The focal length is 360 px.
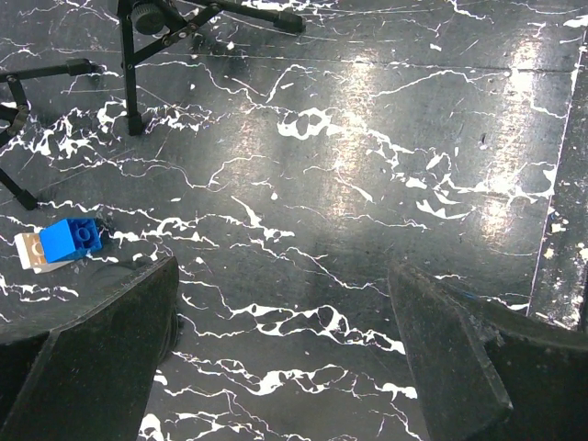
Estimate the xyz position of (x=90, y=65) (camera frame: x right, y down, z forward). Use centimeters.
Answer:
(-19.4, -15.5, 35.1)

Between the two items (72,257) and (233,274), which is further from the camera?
(72,257)

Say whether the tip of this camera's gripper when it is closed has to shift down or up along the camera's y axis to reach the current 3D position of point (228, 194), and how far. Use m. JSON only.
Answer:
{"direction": "up", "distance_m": 0.043}

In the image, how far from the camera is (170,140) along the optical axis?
329mm

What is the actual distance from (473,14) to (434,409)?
0.266 meters

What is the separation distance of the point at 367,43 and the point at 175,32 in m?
0.154

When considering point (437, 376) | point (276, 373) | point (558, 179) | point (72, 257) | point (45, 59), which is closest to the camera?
point (437, 376)

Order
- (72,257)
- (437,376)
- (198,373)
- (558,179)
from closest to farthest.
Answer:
(437,376) → (558,179) → (198,373) → (72,257)

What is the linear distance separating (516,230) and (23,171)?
47.2 centimetres

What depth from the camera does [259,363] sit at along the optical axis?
0.307 metres

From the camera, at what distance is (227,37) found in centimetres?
31.0

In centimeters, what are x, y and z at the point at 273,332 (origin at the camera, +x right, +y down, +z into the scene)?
(-1.2, 9.1, 30.3)

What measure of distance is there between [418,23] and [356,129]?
88mm

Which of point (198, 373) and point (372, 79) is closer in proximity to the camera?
point (372, 79)

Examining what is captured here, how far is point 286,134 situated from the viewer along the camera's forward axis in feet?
0.970

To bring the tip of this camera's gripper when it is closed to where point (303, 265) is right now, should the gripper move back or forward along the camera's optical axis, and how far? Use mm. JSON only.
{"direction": "forward", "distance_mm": 144}

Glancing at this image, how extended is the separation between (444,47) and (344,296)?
199mm

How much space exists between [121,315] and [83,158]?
32.1cm

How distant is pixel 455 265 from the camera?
0.852 ft

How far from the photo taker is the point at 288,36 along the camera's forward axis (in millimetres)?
294

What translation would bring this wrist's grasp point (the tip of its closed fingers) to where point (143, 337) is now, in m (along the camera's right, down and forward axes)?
(-0.044, 0.019, -0.034)

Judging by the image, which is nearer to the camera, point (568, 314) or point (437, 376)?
point (437, 376)

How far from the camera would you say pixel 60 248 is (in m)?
0.330

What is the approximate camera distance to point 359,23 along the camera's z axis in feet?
0.905

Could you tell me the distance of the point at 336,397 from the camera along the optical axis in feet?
0.945

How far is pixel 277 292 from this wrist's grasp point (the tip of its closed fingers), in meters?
0.157

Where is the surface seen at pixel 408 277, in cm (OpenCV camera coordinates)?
(4.3, 1.9, 12.8)
